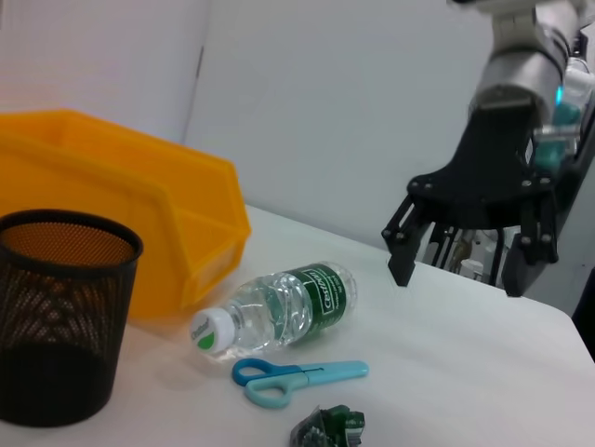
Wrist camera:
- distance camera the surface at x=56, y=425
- 33.0 centimetres.
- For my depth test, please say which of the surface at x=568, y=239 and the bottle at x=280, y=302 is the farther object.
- The surface at x=568, y=239.
